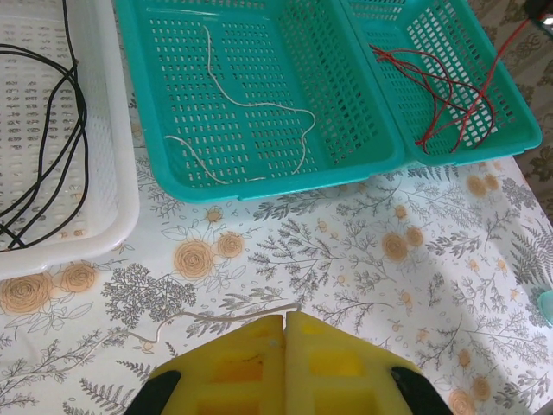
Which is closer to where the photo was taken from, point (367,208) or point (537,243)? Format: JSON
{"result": "point (367,208)"}
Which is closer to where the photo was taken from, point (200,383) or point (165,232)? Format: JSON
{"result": "point (200,383)"}
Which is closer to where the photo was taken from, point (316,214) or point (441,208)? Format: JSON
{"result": "point (316,214)"}
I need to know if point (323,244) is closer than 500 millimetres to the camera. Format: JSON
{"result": true}
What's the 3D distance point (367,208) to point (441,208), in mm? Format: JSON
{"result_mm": 133}
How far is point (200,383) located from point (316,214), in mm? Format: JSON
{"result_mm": 369}
